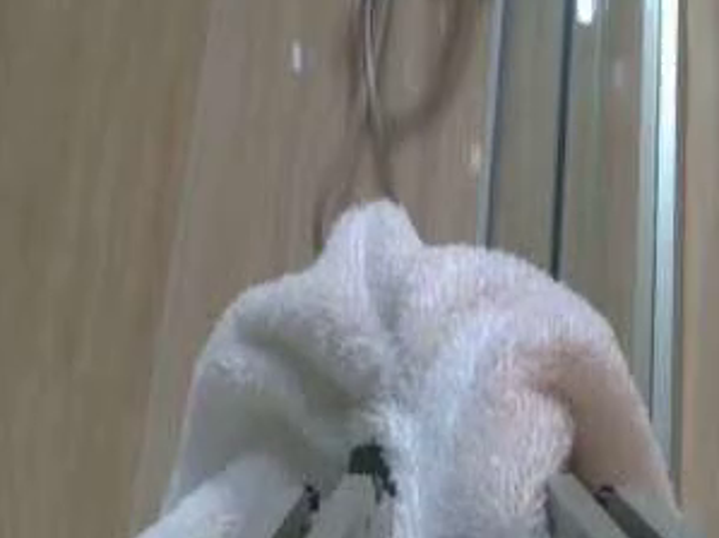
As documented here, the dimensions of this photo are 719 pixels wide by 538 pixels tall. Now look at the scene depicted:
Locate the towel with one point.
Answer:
(412, 361)

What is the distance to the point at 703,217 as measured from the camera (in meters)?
0.476

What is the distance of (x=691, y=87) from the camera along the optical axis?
0.488m

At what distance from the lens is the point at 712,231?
47.2cm

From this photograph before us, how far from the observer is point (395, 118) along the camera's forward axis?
65.3cm

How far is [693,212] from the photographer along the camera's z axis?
0.478m

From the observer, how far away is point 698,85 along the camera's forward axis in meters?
0.486

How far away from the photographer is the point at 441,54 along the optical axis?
65.3cm
